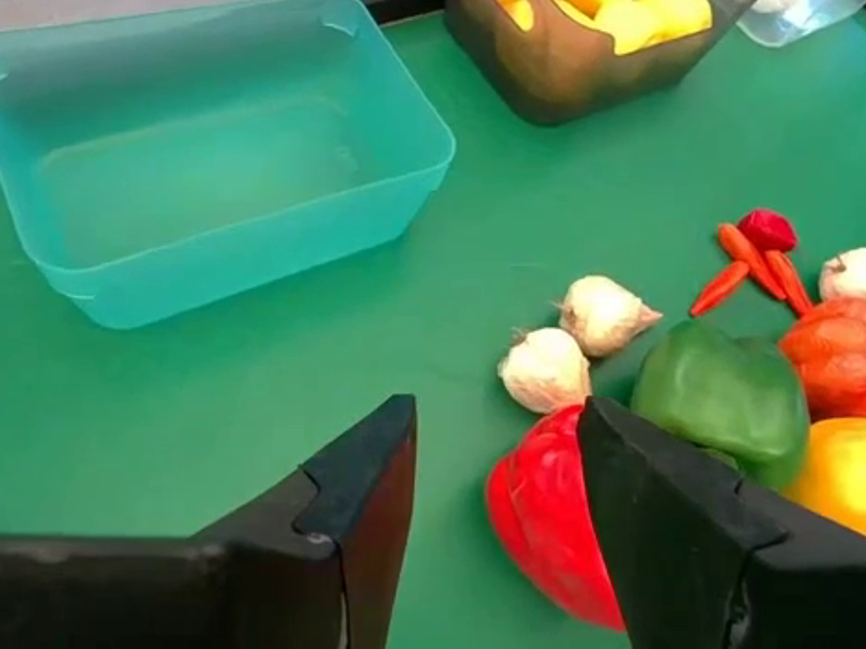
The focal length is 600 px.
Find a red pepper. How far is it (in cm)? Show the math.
Pixel: (765, 224)
Edges: (751, 213), (789, 250)
Apparent size = √((789 - 751)² + (250 - 213)²) = 53 px
Actual size ≈ 3.5 cm
Depth = focal length × actual size / apparent size = 600 × 3.5 / 53 = 39.6 cm
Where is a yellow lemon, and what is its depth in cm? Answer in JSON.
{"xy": [630, 21], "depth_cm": 39.4}
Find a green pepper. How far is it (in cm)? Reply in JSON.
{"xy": [720, 392], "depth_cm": 25.9}
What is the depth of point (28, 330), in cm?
26.4
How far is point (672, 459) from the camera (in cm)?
8.0
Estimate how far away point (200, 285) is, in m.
0.267
